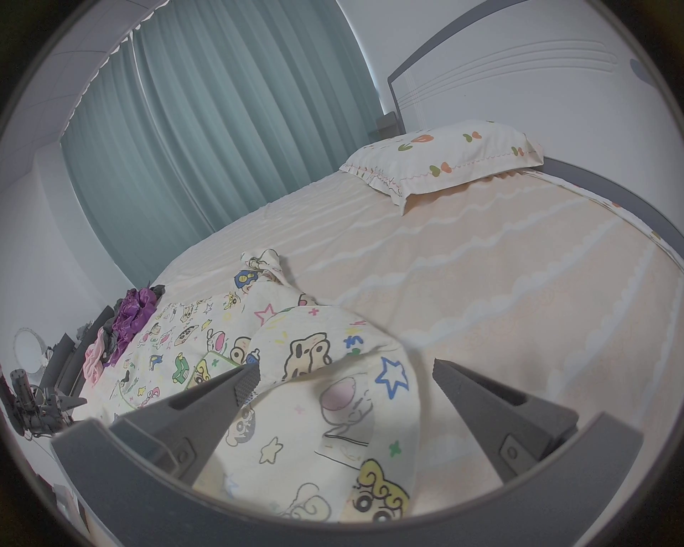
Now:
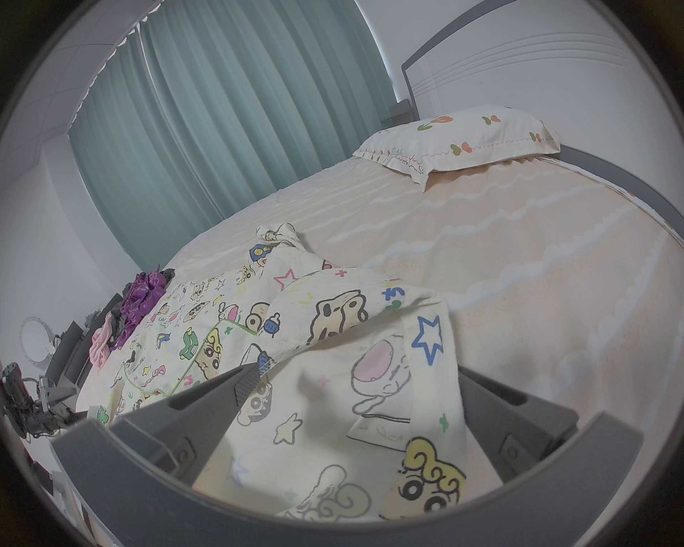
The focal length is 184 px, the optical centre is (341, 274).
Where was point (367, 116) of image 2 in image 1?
[354, 129]
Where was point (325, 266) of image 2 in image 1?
[301, 302]
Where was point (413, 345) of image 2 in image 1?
[376, 381]
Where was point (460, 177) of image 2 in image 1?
[439, 198]
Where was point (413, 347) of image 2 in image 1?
[376, 383]
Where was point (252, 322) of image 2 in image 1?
[236, 354]
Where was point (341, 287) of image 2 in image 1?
[311, 328]
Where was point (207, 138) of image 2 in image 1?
[196, 151]
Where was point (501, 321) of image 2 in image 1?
[460, 360]
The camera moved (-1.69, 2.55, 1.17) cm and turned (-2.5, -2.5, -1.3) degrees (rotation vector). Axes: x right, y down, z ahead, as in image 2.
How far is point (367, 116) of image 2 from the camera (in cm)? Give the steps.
Same point in image 1: (354, 129)
Lens distortion: too large to triangulate
Estimated depth ≈ 110.5 cm
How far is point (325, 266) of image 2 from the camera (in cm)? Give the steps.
Same point in image 1: (301, 302)
Lens distortion: small
With the camera's turn undone = (301, 302) rotated by (2.5, 2.5, 1.3) degrees = (309, 293)
Shift in y = 293 - 266 = 27 px
Pixels from centre = 293 - 274 = 19 px
Depth = (focal length * move down - pixels from centre * move ahead) / shift = (184 * 2.55 - 19 * 1.17) / 27 = (469.2 - 22.23) / 27 = 446.97 / 27 = 16.6 cm
